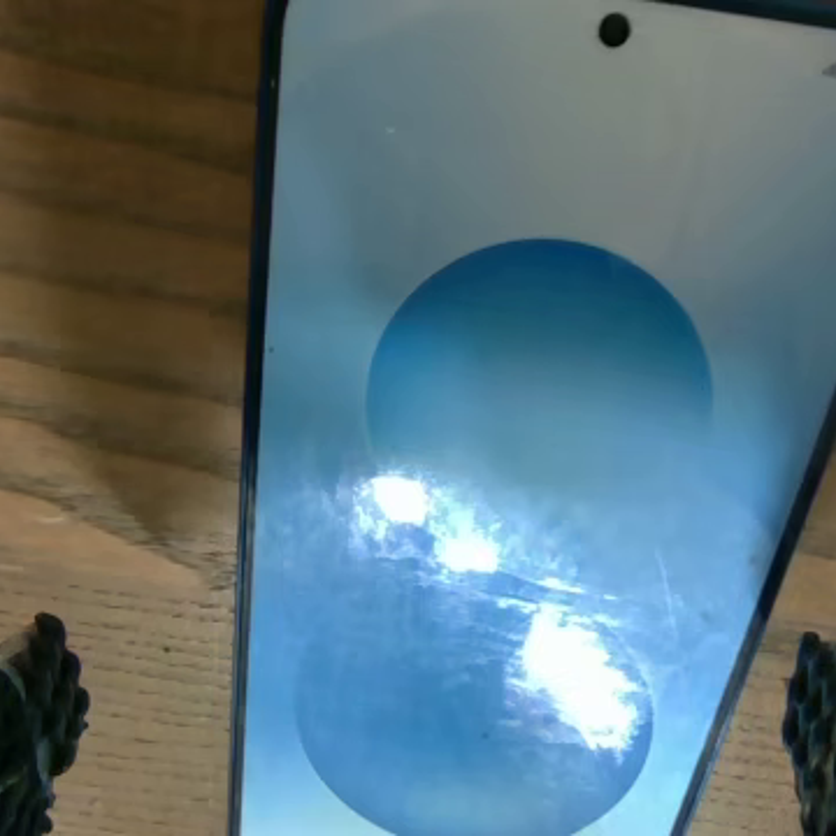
I need to line up with the phone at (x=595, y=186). How far sideways? No need to be exact.
19 mm right

